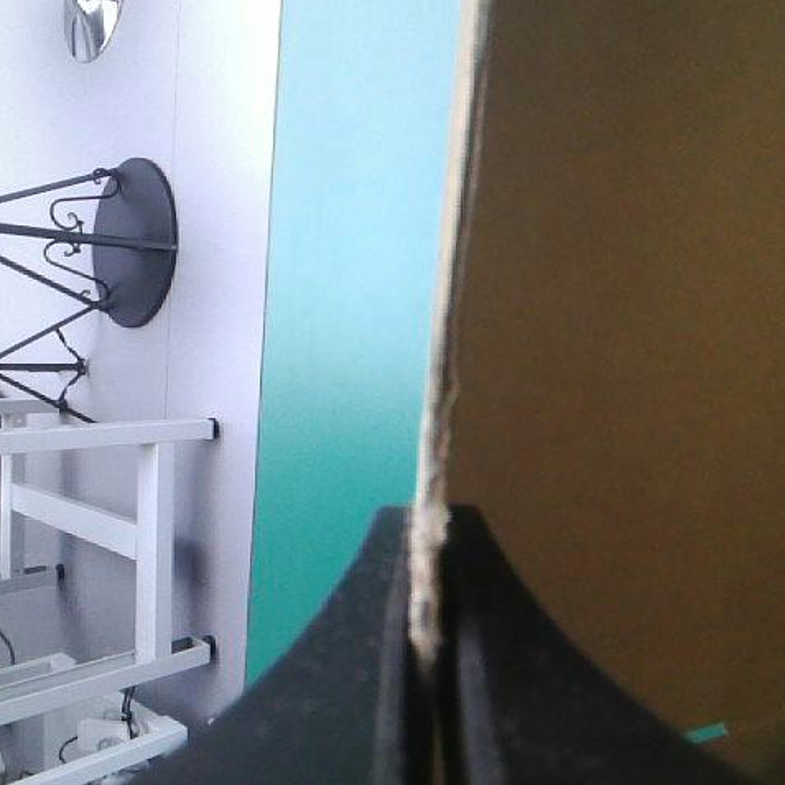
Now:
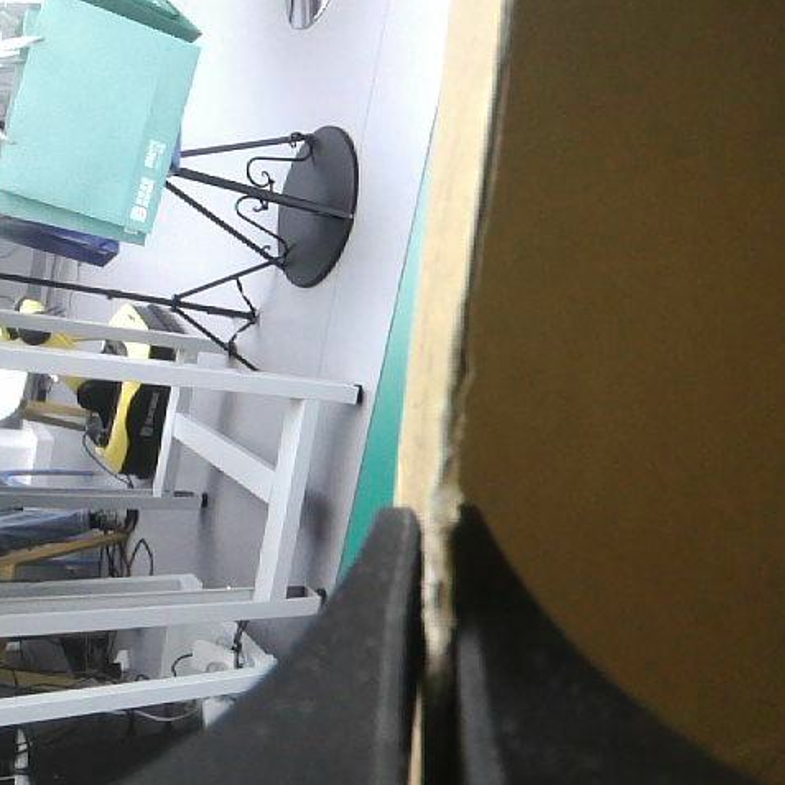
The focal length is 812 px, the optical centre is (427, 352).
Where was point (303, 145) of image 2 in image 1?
[109, 181]
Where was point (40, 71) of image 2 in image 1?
out of view
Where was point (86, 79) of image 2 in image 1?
out of view
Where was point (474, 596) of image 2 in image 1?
on the gripper
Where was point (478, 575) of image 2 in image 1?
on the gripper
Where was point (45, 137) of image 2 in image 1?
out of view
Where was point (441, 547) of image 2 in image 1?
moved
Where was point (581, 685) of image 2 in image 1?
on the gripper
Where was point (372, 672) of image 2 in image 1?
on the gripper
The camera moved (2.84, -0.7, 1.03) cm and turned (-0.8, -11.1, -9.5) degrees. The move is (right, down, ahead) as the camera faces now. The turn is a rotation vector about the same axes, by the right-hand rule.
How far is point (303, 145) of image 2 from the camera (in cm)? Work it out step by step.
In image 1: (109, 181)
Lens distortion: small
Corrected for the turn = (109, 181) rotated by (0.8, 11.1, 9.5) degrees = (309, 143)
Shift in x = 309 - 303 = 6 px, too small to triangulate
Depth by eye ≈ 301.6 cm
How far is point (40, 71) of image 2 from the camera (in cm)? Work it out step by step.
In image 1: out of view, so can't triangulate
Depth by eye ≈ 199.1 cm
